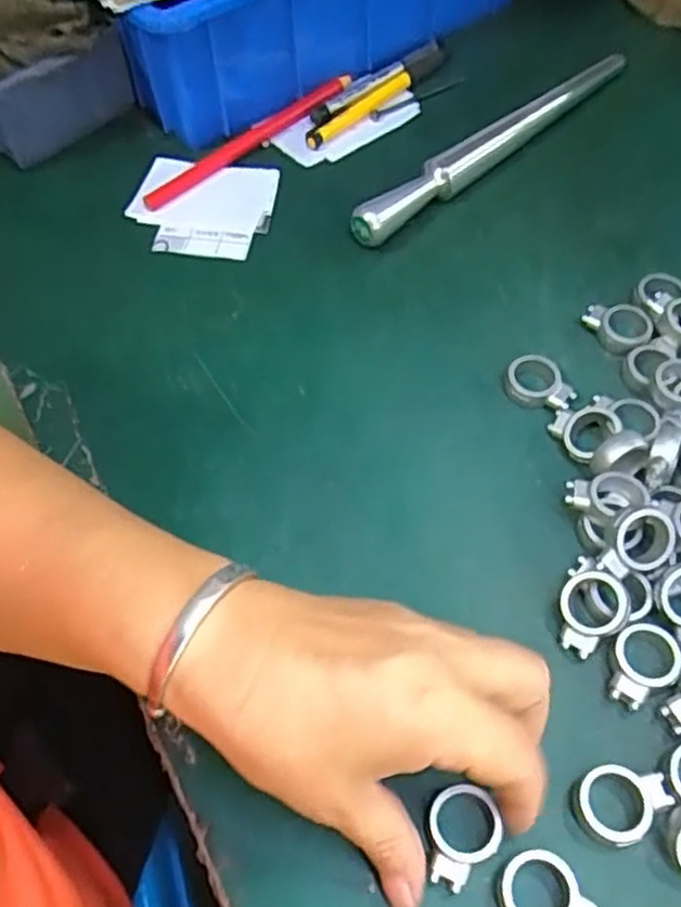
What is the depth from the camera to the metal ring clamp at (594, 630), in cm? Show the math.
Edge pixels: (585, 571), (585, 659)
Real span across the view ≈ 3.6 cm
Span in the image = 659 - 571 = 88 px
Focal length ≈ 740 px
Distance from the camera = focal length × real span / span in the image = 740 × 3.6 / 88 = 30.3 cm
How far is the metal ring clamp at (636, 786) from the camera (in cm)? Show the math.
Edge pixels: (572, 803), (674, 803)
Real span across the view ≈ 3.7 cm
Span in the image = 674 - 572 = 102 px
Distance from the camera = focal length × real span / span in the image = 740 × 3.7 / 102 = 26.8 cm
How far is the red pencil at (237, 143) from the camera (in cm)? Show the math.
Edge pixels: (144, 206), (350, 75)
Real span across the view ≈ 14.8 cm
Span in the image = √((350 - 144)² + (206 - 75)²) = 244 px
Distance from the camera = focal length × real span / span in the image = 740 × 14.8 / 244 = 44.9 cm
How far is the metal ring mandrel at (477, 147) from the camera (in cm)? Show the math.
Edge pixels: (352, 237), (621, 56)
Real span across the view ≈ 19.2 cm
Span in the image = √((621 - 352)² + (237 - 56)²) = 324 px
Distance from the camera = focal length × real span / span in the image = 740 × 19.2 / 324 = 43.9 cm
